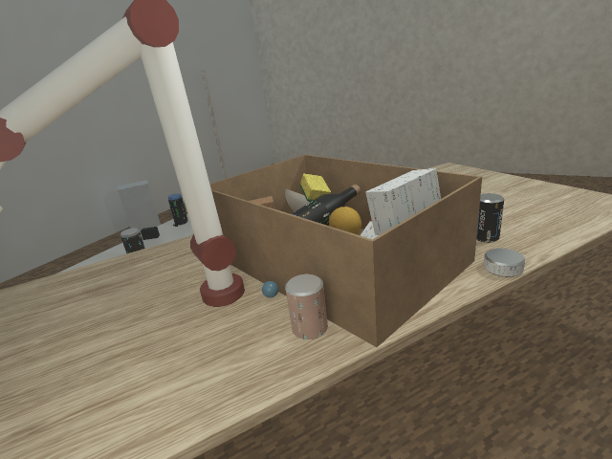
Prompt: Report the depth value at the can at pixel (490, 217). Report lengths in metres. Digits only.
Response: 0.944

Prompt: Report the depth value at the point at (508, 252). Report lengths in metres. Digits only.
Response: 0.850

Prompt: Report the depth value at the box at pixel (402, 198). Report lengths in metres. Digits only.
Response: 0.704

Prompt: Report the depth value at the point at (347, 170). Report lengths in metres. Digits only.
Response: 1.101

